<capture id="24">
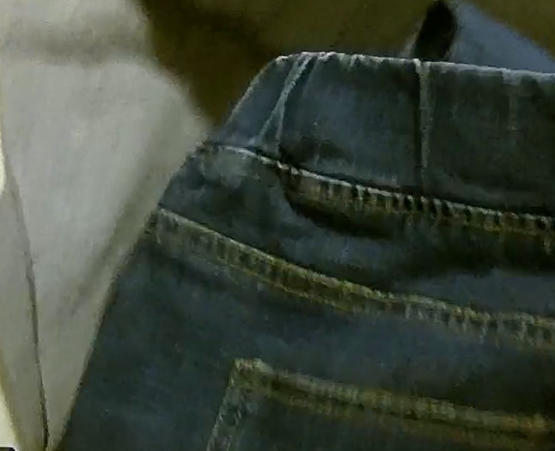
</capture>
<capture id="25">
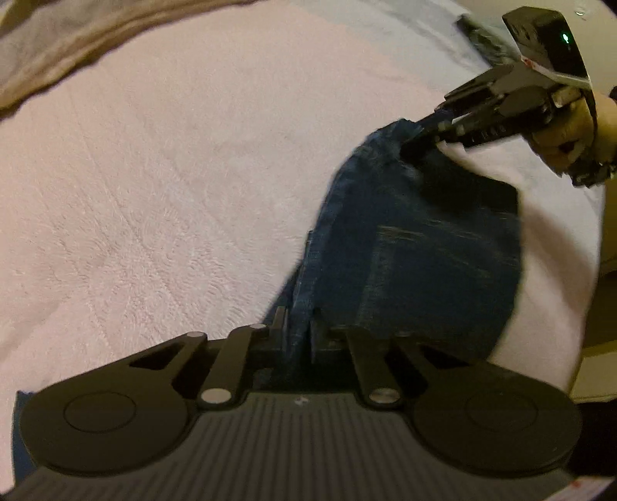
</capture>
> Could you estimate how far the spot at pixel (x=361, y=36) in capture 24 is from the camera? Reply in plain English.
The depth is 27.9 cm.
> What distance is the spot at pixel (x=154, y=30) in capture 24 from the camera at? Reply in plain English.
Depth: 25.9 cm.
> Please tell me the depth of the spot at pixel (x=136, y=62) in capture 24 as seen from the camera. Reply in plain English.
Estimated at 25.7 cm.
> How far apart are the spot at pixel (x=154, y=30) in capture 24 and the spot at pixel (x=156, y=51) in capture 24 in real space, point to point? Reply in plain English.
My estimate is 0.9 cm.
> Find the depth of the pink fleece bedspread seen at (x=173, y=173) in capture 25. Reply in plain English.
Roughly 19.7 cm.
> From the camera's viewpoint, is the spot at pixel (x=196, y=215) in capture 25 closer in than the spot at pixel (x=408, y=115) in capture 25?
yes
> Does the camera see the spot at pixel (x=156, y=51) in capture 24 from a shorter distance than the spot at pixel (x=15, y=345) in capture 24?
no
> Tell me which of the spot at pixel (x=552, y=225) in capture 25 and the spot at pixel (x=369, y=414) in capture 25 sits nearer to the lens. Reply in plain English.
The spot at pixel (x=369, y=414) in capture 25, it seems.
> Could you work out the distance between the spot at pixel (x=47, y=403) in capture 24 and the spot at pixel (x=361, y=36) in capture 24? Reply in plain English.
20.3 cm or so.
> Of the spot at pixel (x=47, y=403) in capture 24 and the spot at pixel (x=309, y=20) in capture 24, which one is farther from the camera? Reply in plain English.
Farther: the spot at pixel (x=309, y=20) in capture 24
